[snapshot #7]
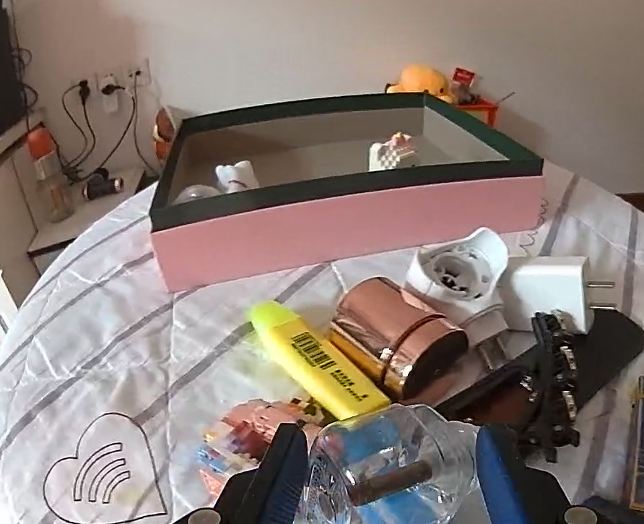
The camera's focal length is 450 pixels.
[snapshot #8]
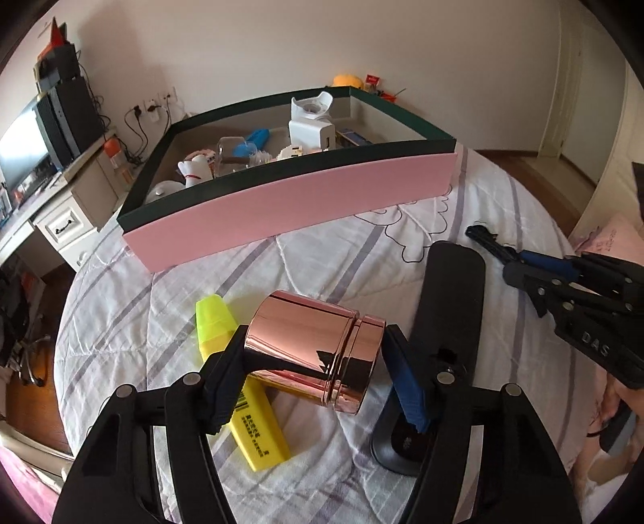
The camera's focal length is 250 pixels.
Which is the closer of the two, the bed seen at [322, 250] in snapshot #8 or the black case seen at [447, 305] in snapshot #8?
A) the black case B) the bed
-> A
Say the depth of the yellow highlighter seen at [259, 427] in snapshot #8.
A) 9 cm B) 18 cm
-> A
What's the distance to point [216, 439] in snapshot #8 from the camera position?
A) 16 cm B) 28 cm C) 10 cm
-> C
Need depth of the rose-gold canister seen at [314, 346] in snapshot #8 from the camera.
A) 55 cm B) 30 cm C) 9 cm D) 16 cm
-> C
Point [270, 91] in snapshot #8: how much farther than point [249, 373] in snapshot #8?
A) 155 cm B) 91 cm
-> B
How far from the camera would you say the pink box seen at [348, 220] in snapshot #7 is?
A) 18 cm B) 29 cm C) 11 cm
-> B
